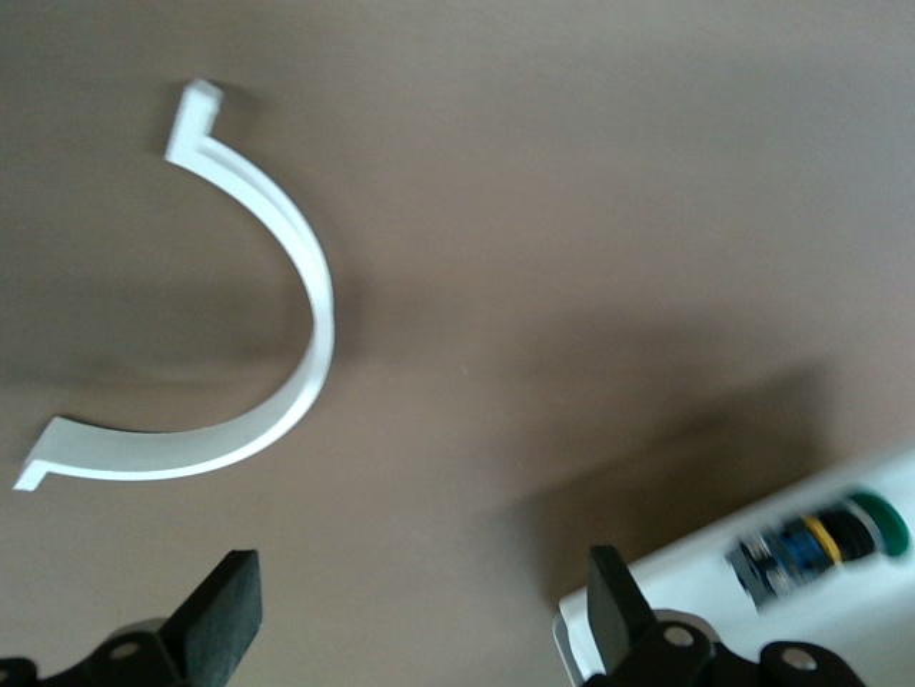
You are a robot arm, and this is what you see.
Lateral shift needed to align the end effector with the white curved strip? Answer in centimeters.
Looks like 16.7 cm to the left.
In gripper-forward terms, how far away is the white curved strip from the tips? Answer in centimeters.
Close to 8.9 cm.
